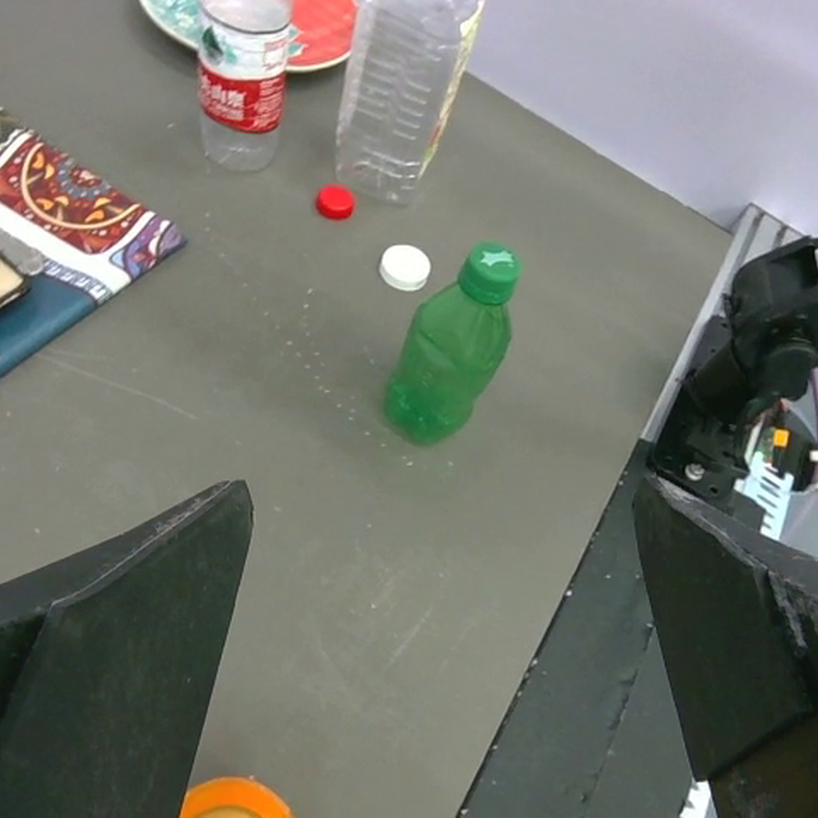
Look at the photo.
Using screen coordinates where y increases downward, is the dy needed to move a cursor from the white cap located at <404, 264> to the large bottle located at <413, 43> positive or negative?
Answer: negative
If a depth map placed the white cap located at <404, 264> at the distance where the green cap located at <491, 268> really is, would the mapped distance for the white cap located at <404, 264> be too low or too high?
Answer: too low
